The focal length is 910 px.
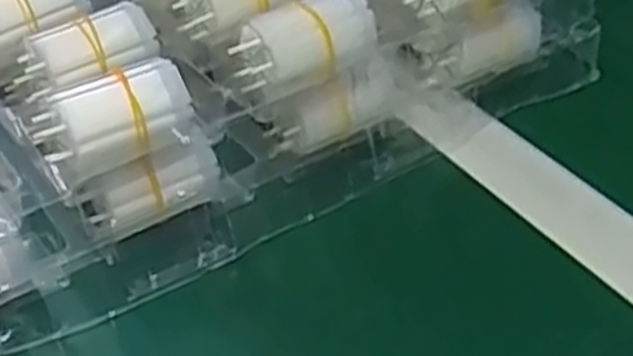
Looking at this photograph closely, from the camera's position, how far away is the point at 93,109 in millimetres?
373

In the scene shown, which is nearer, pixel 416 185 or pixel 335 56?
pixel 335 56

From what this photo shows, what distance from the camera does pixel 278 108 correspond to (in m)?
0.426

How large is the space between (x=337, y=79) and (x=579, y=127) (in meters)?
1.401

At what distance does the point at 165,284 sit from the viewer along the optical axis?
1.307 feet

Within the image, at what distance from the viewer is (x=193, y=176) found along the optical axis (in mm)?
414

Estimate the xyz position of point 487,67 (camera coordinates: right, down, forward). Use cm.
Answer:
(8.8, -5.8, 50.1)

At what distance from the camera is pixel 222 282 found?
41.5cm

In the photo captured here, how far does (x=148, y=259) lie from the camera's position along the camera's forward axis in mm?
406

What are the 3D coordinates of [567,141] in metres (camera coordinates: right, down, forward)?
(0.444, -0.065, 1.736)

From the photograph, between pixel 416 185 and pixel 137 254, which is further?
pixel 416 185

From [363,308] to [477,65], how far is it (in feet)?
0.463

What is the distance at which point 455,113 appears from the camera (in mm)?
490

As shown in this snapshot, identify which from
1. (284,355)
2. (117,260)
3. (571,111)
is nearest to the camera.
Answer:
(117,260)

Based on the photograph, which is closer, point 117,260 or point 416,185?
point 117,260

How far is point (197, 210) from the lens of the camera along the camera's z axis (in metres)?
0.416

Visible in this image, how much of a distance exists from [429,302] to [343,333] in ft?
0.156

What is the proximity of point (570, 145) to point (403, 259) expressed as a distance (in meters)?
1.341

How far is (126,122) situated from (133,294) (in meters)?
0.076

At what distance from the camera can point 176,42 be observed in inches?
17.93

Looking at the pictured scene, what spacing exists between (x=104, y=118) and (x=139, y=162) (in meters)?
0.023

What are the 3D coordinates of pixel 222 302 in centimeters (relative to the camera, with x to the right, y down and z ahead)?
(-4.4, 5.7, 42.0)

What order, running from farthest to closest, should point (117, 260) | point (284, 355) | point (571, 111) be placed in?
point (571, 111) → point (284, 355) → point (117, 260)
